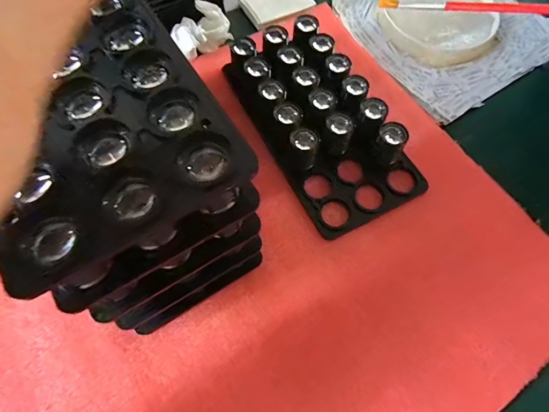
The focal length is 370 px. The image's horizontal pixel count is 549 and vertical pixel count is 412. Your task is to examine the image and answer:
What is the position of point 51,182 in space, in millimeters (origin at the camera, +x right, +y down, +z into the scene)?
(-88, -9, 144)

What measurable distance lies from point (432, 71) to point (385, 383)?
0.290 metres

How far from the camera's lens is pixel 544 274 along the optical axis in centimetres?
27.0

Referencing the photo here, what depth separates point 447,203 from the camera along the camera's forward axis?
0.294 m

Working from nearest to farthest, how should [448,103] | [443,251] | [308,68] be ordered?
[443,251]
[308,68]
[448,103]

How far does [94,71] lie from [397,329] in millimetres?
240

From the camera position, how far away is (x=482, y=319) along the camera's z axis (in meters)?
0.258

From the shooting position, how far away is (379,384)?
0.243 m

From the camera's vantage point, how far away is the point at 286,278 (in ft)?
0.884

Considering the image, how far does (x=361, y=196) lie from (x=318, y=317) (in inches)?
4.01

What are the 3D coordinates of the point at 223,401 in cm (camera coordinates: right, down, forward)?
(-3.3, 12.5, 23.7)

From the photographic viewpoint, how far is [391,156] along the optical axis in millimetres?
307

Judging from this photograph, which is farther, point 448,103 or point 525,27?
point 525,27

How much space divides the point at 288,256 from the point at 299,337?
2.25 inches

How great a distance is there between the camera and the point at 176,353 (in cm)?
24.8

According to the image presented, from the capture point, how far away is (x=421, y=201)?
0.976 ft

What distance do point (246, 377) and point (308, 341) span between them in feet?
0.154

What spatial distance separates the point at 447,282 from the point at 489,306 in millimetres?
31

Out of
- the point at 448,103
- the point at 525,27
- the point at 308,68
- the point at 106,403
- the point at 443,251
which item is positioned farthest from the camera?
the point at 525,27

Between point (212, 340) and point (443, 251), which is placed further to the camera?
point (443, 251)

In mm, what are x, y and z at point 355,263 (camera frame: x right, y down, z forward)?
(60, 42, 273)

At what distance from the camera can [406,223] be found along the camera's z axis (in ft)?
0.954

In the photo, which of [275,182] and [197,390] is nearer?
[197,390]
